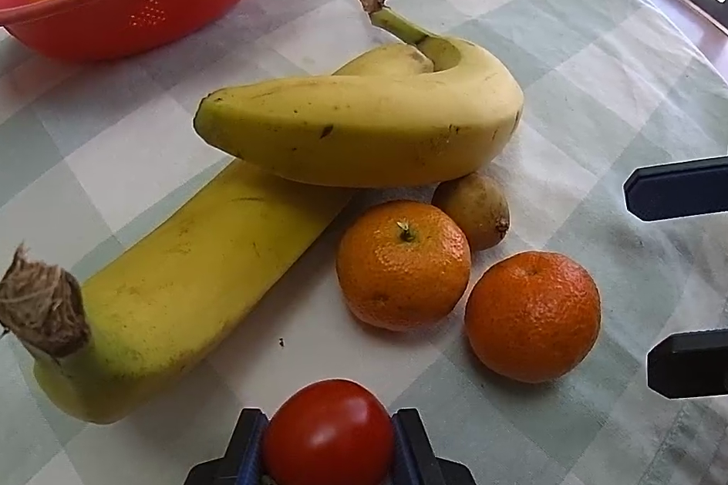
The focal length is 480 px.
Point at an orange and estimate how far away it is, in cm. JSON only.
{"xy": [404, 260], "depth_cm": 12.0}
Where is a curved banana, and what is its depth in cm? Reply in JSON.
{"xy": [412, 128], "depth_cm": 11.1}
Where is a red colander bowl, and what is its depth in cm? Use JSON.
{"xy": [126, 13], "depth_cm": 16.2}
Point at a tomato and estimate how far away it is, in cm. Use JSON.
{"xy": [327, 448], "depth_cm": 10.0}
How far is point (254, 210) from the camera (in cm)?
12.3
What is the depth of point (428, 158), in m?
0.119
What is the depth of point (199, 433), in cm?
12.7
